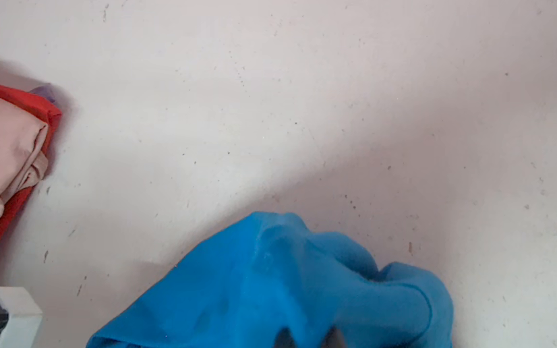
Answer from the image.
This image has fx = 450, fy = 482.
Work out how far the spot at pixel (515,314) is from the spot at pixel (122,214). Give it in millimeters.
roughly 352 millimeters
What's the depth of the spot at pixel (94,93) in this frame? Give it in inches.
Close to 20.2 inches.
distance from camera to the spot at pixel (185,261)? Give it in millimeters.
Depth: 382 millimeters.
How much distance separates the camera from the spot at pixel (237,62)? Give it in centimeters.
Somewhere near 45.5 centimeters.
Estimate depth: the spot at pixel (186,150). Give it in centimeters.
I'd say 45.5 centimeters.
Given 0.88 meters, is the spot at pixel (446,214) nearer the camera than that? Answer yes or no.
yes
